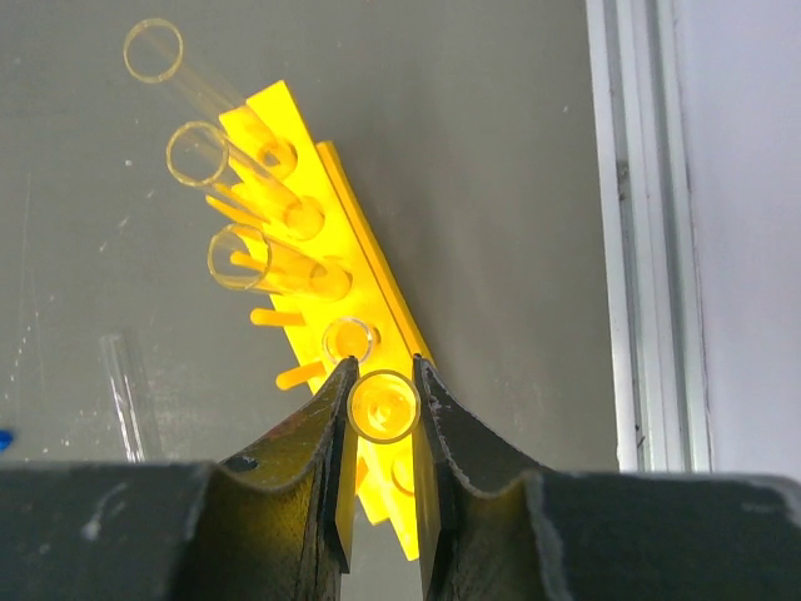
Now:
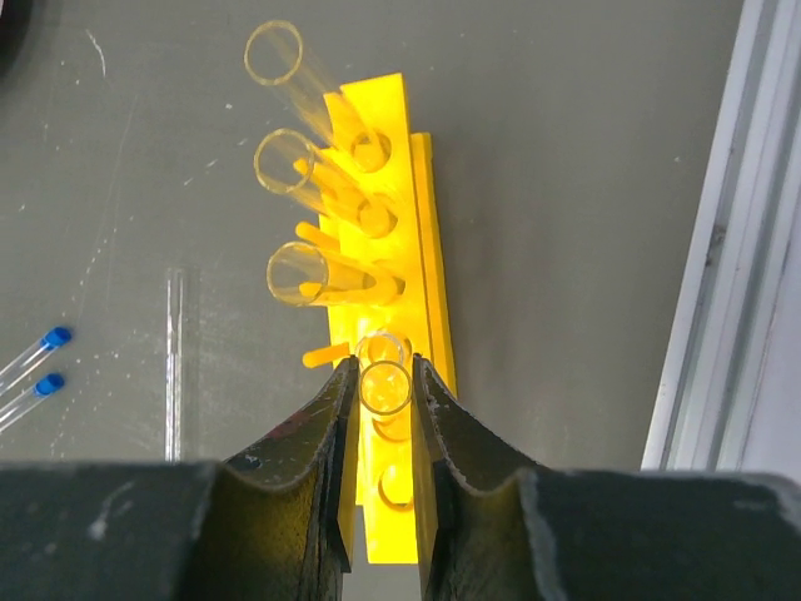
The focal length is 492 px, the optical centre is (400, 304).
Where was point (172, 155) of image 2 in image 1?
[80, 225]
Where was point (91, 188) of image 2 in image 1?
[2, 278]
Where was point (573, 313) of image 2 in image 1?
[512, 275]
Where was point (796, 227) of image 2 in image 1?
[688, 148]
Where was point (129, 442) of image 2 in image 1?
hidden
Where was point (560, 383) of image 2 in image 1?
[518, 345]
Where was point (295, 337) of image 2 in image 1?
[253, 371]
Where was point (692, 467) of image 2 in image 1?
[663, 392]
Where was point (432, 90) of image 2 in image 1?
[324, 101]
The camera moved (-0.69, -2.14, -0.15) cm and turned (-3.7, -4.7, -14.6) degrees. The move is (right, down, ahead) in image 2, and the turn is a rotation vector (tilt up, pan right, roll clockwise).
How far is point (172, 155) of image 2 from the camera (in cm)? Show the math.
Same point in image 1: (80, 225)
Lens distortion: small
With the camera's turn undone = (80, 225) rotated by (3.7, 4.7, 14.6) degrees = (162, 125)
Disparity in y = 125 − 155 = -30 px
Pixels from centre = 125 − 304 = -179 px
Depth = (focal length × move down − pixels from centre × move ahead) / disparity = (492 × (-2.14) − (-179) × (-0.15)) / (-30) = (-1052.88 − 26.85) / (-30) = -1079.73 / (-30) = 36.0 cm
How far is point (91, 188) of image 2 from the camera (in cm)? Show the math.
Same point in image 1: (2, 278)
Lens distortion: small
With the camera's turn undone = (2, 278) rotated by (3.7, 4.7, 14.6) degrees = (82, 159)
Disparity in y = 159 − 188 = -29 px
Pixels from centre = 159 − 304 = -145 px
Depth = (focal length × move down − pixels from centre × move ahead) / disparity = (492 × (-2.14) − (-145) × (-0.15)) / (-29) = (-1052.88 − 21.75) / (-29) = -1074.63 / (-29) = 37.1 cm
